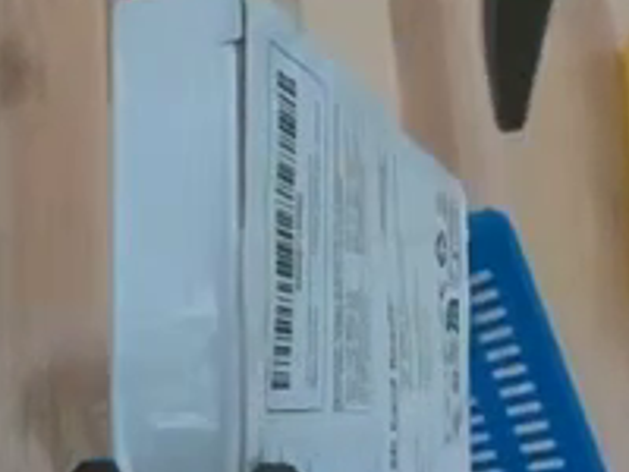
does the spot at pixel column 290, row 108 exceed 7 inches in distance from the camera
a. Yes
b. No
b.
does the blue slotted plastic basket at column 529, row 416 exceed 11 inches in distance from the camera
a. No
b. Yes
b.
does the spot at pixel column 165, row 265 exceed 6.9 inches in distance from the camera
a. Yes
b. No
b.
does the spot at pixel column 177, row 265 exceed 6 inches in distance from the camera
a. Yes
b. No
b.
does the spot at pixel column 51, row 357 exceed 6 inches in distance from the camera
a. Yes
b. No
a.
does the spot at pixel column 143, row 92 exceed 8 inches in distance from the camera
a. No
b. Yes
a.
